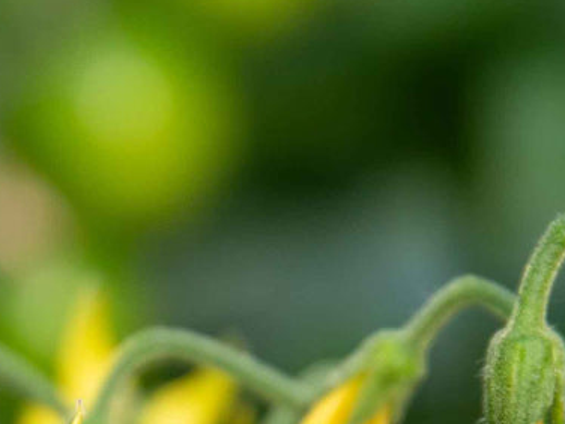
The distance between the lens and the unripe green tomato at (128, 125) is 0.37 metres.
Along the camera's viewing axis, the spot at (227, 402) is 0.29 metres out.
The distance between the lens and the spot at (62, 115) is 0.37 metres.
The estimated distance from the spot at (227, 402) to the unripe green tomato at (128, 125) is 0.09 metres.
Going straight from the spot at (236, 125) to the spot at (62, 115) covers 0.03 metres.
